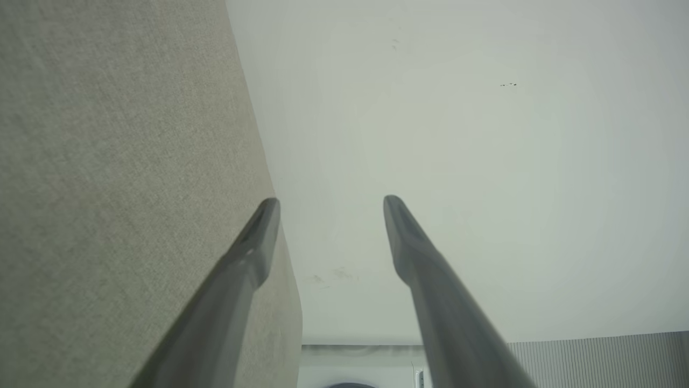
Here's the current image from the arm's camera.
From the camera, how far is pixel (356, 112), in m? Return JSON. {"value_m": 0.605}
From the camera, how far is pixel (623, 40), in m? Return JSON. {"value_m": 0.507}
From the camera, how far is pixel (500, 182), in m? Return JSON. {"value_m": 0.707}
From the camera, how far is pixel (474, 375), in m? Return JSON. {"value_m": 0.050}
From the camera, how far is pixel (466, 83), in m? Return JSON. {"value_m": 0.570}
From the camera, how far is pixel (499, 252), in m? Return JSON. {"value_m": 0.853}
